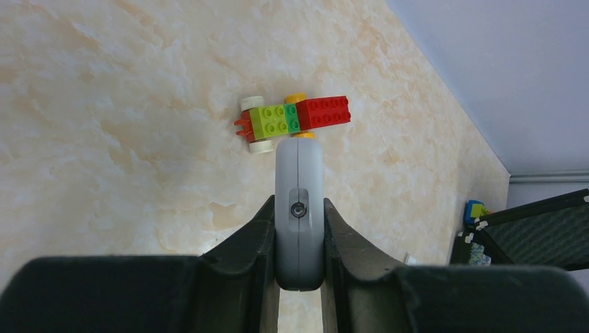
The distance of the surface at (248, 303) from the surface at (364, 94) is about 18.1 inches.
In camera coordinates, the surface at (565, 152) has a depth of 30.0 inches.
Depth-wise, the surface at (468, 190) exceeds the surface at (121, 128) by 17.1 inches.
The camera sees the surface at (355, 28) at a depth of 18.8 inches.
